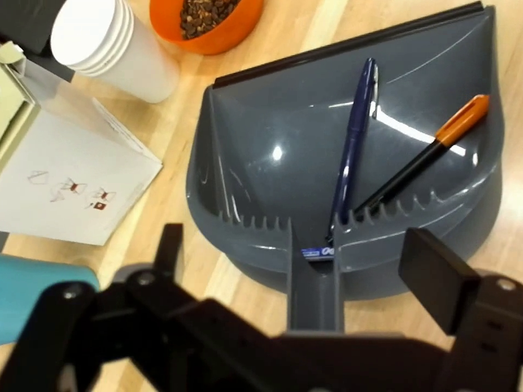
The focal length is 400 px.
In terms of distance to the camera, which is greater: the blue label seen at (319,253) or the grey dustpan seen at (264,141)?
the grey dustpan
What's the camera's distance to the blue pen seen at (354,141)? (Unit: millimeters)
about 310 mm
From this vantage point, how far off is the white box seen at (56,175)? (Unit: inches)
about 13.1 in
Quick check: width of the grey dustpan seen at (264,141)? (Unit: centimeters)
about 19.3 cm
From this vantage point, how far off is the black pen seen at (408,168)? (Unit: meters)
about 0.288 m
